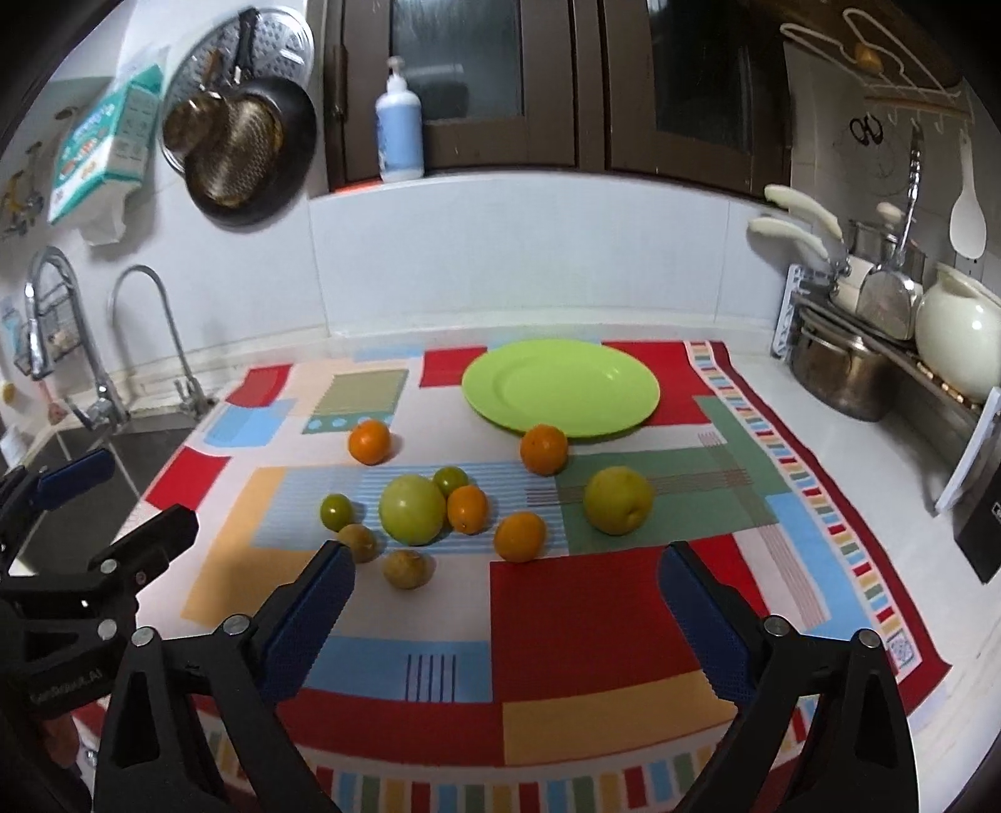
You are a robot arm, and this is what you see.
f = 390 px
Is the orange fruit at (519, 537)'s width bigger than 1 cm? Yes
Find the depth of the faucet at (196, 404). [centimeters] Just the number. 44.2
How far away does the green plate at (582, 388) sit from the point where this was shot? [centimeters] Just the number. 43.2
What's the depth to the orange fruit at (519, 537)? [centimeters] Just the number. 24.0
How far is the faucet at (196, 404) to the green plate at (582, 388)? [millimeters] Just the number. 555
